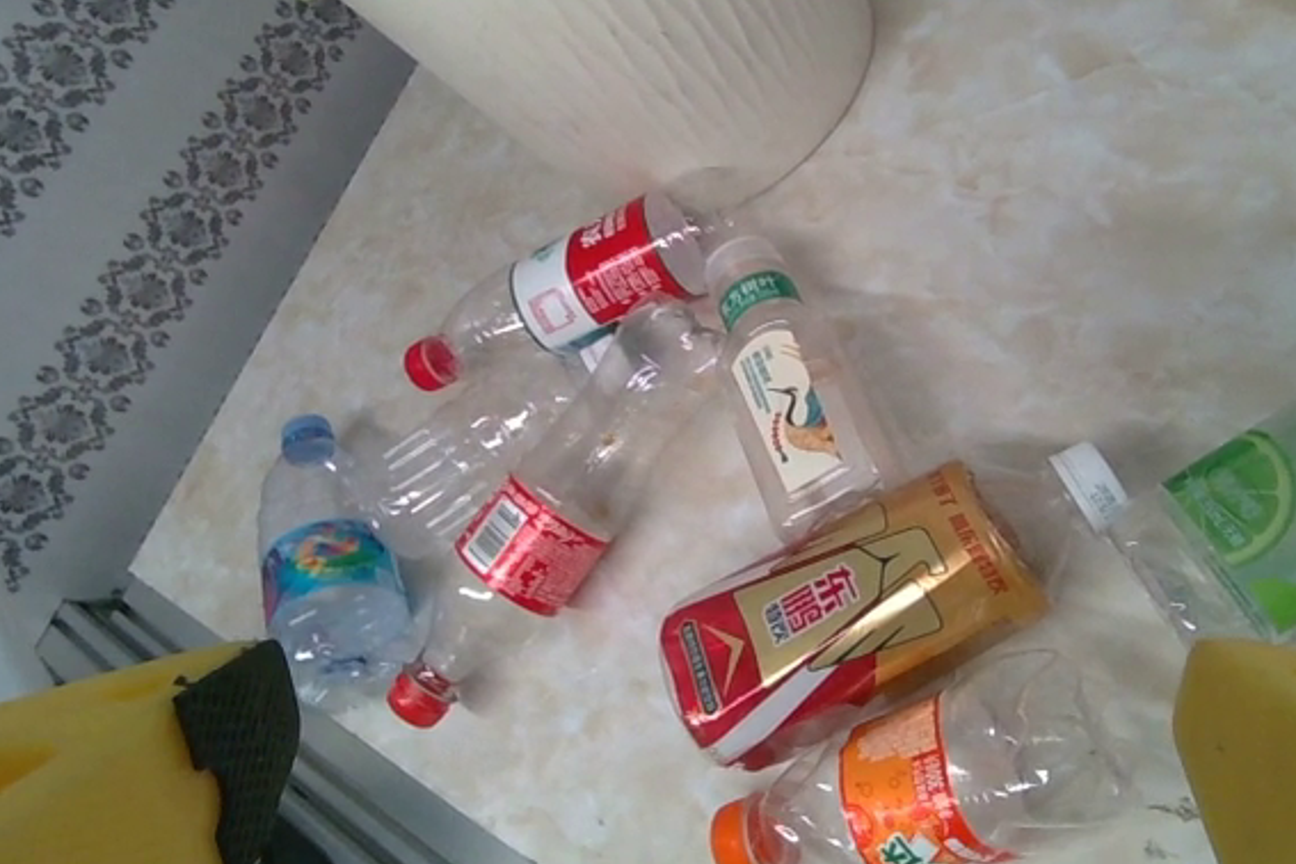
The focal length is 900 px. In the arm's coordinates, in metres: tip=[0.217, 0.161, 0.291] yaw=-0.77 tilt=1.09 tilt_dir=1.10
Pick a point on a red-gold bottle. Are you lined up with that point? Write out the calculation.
Red-gold bottle: at (856, 611)
Going straight down, the gripper lands at: (1141, 831)
Error right in the picture ≈ -0.071 m
Error up in the picture ≈ 0.069 m
Picture right, in the arm's axes = (cos(yaw), sin(yaw)) = (cos(-0.77), sin(-0.77)) = (0.718, -0.696)
Picture up, in the arm's axes = (-sin(yaw), cos(yaw)) = (0.696, 0.718)
Move = error right × picture right + error up × picture up = -0.071 × (0.718, -0.696) + 0.069 × (0.696, 0.718) = (-0.003, 0.099) m
Goal = tip + move = (0.217, 0.161) + (-0.003, 0.099) = (0.214, 0.260) m
Length of the move = √((-0.003)² + 0.099²) = 0.099 m
Lined up (within 0.02 m)? 0.099 ≥ 0.02, so no
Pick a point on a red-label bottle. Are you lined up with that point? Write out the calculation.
Red-label bottle: at (597, 273)
Going straight down, the gripper lands at: (1141, 831)
Error right in the picture ≈ -0.201 m
Error up in the picture ≈ 0.268 m
Picture right, in the arm's axes = (cos(yaw), sin(yaw)) = (cos(-0.77), sin(-0.77)) = (0.718, -0.696)
Picture up, in the arm's axes = (-sin(yaw), cos(yaw)) = (0.696, 0.718)
Move = error right × picture right + error up × picture up = -0.201 × (0.718, -0.696) + 0.268 × (0.696, 0.718) = (0.042, 0.332) m
Goal = tip + move = (0.217, 0.161) + (0.042, 0.332) = (0.259, 0.493) m
Length of the move = √(0.042² + 0.332²) = 0.335 m
Lined up (within 0.02 m)? 0.335 ≥ 0.02, so no
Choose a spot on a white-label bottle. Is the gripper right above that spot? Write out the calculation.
White-label bottle: at (787, 405)
Going straight down, the gripper lands at: (1141, 831)
Error right in the picture ≈ -0.095 m
Error up in the picture ≈ 0.160 m
Picture right, in the arm's axes = (cos(yaw), sin(yaw)) = (cos(-0.77), sin(-0.77)) = (0.718, -0.696)
Picture up, in the arm's axes = (-sin(yaw), cos(yaw)) = (0.696, 0.718)
Move = error right × picture right + error up × picture up = -0.095 × (0.718, -0.696) + 0.160 × (0.696, 0.718) = (0.043, 0.181) m
Goal = tip + move = (0.217, 0.161) + (0.043, 0.181) = (0.260, 0.342) m
Length of the move = √(0.043² + 0.181²) = 0.186 m
Lined up (within 0.02 m)? 0.186 ≥ 0.02, so no
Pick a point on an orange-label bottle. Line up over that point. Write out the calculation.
Orange-label bottle: at (958, 782)
Going straight down, the gripper lands at: (1141, 831)
Error right in the picture ≈ -0.044 m
Error up in the picture ≈ 0.012 m
Picture right, in the arm's axes = (cos(yaw), sin(yaw)) = (cos(-0.77), sin(-0.77)) = (0.718, -0.696)
Picture up, in the arm's axes = (-sin(yaw), cos(yaw)) = (0.696, 0.718)
Move = error right × picture right + error up × picture up = -0.044 × (0.718, -0.696) + 0.012 × (0.696, 0.718) = (-0.023, 0.039) m
Goal = tip + move = (0.217, 0.161) + (-0.023, 0.039) = (0.194, 0.200) m
Length of the move = √((-0.023)² + 0.039²) = 0.045 m
Lined up before moving (within 0.02 m)? 0.045 ≥ 0.02, so no
